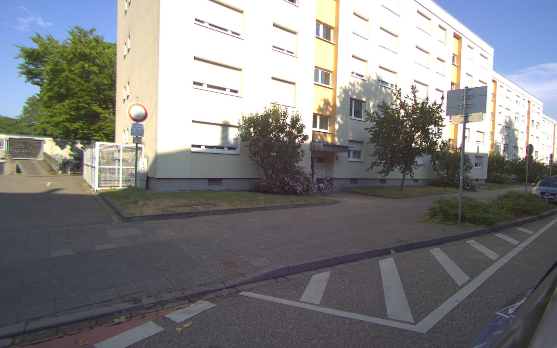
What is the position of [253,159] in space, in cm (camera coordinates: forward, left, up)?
(1470, 107, 55)

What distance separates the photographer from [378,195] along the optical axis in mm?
15977

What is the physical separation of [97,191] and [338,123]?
13.7m

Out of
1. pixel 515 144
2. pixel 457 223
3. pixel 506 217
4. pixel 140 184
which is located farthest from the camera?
pixel 515 144

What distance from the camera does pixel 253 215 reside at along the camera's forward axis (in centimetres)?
821

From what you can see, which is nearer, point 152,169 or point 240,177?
point 152,169

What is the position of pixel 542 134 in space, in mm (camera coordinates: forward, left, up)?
(57300, -53324, 6896)

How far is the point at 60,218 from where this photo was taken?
6.86m

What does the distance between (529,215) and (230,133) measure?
40.7ft

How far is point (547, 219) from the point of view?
10.2 m

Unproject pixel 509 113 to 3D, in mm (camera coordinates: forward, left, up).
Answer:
(45835, -37409, 8742)

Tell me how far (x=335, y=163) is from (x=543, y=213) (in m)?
9.97

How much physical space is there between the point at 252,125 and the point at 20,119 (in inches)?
2499

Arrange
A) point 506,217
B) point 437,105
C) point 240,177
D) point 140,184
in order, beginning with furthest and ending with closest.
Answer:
point 437,105 → point 240,177 → point 140,184 → point 506,217

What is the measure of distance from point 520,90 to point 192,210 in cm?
6054

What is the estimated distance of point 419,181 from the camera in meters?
25.0

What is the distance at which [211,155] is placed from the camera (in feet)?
44.1

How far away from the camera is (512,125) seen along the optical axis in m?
46.2

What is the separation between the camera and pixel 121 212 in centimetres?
744

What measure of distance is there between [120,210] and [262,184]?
6715mm

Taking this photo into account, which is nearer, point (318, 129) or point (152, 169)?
point (152, 169)

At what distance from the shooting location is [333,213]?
365 inches

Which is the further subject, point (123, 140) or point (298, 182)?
point (123, 140)
